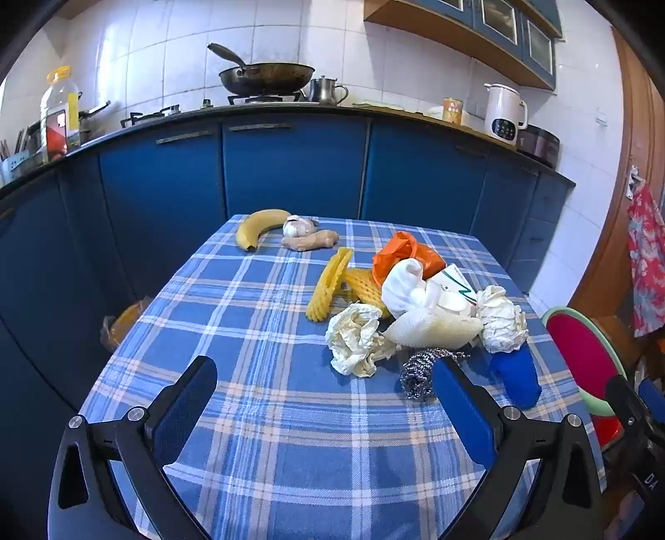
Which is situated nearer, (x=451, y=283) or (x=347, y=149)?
(x=451, y=283)

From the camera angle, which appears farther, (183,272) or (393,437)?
(183,272)

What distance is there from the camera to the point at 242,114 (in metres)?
0.50

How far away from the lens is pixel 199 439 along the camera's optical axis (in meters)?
0.15

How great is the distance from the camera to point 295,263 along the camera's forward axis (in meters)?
0.37

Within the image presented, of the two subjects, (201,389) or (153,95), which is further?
(153,95)

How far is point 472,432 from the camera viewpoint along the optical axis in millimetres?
63

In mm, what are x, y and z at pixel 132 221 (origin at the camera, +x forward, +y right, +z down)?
(564, -556, -179)

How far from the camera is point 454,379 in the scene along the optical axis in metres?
0.08

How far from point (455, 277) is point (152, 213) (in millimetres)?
726

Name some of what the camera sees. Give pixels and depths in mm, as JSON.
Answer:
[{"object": "blue plaid table", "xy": [266, 416], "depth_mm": 180}, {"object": "white sock", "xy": [405, 285], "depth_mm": 222}, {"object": "orange plastic bag", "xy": [401, 251], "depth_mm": 279}, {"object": "steel scourer", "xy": [420, 372], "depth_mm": 185}, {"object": "banana", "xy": [258, 231], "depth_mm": 419}, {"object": "blue cloth", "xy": [515, 376], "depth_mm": 186}]

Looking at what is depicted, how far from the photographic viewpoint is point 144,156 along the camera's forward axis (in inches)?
18.78

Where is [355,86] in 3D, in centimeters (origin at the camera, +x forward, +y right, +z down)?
(89.0, 12.6, -88.3)

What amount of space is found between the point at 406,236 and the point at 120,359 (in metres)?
0.35

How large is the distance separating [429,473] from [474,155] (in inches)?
34.84

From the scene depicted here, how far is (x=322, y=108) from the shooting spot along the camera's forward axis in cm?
52.6

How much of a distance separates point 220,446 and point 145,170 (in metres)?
0.67

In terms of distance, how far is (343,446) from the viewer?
0.536 feet
